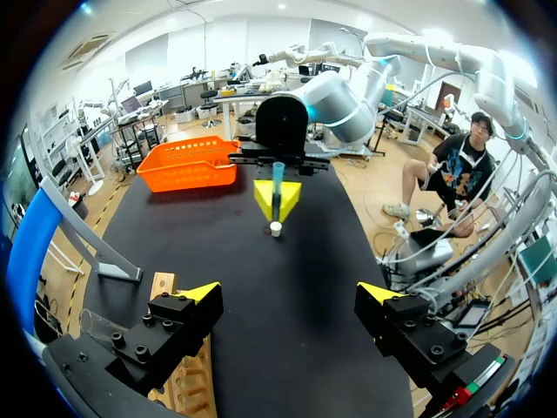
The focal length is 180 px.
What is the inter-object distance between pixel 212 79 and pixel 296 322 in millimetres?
4069

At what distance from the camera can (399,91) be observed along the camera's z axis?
3.547m

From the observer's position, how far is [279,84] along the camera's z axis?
1.435 metres

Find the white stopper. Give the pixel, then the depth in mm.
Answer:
[275, 227], 357 mm

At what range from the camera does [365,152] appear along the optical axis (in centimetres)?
207.3

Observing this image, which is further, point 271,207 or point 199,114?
point 199,114

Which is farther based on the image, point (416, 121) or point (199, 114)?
point (416, 121)

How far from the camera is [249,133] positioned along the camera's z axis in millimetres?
2218

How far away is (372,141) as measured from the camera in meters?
2.560

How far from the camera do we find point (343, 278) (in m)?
0.319

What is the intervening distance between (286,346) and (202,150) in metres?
0.547

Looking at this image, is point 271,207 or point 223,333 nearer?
point 271,207

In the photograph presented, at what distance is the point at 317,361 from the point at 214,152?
578 mm

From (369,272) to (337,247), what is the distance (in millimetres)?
83

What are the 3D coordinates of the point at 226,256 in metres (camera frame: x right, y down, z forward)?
(-0.116, 0.073, 0.333)

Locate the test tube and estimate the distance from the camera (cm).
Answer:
(277, 185), 16.5 cm

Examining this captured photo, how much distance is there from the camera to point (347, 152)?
79.66 inches

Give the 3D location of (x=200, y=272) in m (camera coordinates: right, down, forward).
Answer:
(-0.162, 0.100, 0.306)

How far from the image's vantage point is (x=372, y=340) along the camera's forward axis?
0.781 ft
